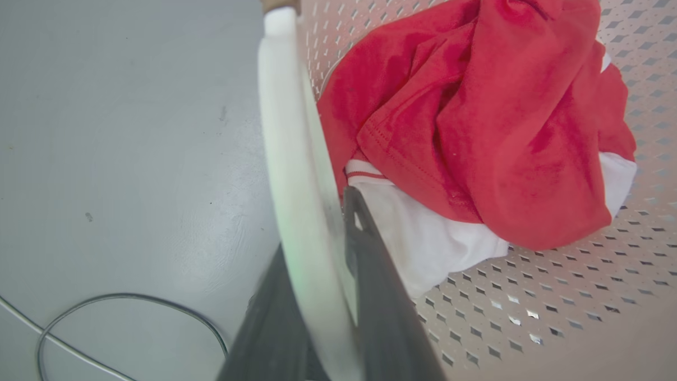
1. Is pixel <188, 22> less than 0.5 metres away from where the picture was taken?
yep
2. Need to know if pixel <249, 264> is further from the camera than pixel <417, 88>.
yep
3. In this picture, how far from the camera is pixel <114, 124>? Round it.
It's 0.36 metres away.
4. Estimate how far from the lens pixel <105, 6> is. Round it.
Roughly 0.33 metres.
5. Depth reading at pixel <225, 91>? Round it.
It's 0.37 metres away.
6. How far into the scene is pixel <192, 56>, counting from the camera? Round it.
0.36 metres from the camera.
